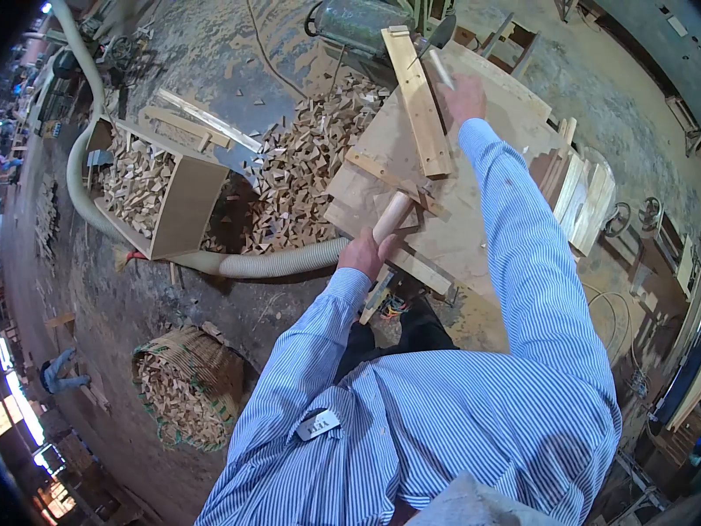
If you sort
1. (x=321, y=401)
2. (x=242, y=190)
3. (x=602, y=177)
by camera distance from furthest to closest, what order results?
(x=242, y=190) → (x=602, y=177) → (x=321, y=401)

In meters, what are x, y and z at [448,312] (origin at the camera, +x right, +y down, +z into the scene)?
(0.534, 0.270, 1.395)

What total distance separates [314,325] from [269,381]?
12.6cm

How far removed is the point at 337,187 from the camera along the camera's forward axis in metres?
0.586

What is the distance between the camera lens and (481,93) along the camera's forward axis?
41.3 cm

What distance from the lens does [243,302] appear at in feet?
5.150

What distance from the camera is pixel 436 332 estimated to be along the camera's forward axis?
0.792 meters

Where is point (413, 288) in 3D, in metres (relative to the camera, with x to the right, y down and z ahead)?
(0.200, 0.081, 0.849)

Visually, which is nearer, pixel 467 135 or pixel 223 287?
pixel 467 135

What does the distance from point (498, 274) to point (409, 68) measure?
0.514 m

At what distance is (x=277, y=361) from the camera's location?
1.231 ft

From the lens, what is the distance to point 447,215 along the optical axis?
0.558 metres

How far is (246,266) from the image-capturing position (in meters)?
1.393

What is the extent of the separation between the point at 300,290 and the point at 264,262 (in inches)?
10.94

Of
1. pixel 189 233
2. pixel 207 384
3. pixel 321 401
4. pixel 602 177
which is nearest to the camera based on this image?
pixel 321 401

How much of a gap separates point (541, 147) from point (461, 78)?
0.271m

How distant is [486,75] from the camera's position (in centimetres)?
51.2

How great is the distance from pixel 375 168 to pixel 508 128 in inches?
13.89

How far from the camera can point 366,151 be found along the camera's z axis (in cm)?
56.8

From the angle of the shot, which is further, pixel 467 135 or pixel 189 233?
pixel 189 233

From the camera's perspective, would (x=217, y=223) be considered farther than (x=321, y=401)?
Yes

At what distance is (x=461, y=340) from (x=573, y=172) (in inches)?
48.69

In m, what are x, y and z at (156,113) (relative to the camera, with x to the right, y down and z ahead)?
(-1.618, -1.215, 1.537)
